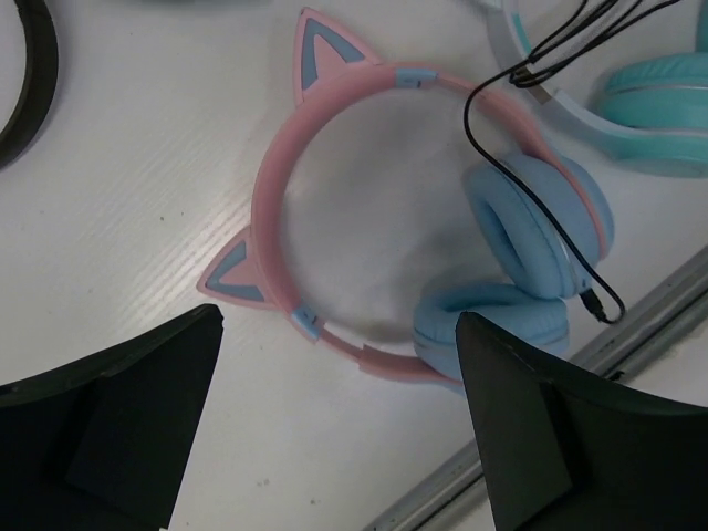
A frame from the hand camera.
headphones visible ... yes
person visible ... no
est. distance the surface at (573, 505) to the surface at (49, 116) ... 30.8 centimeters
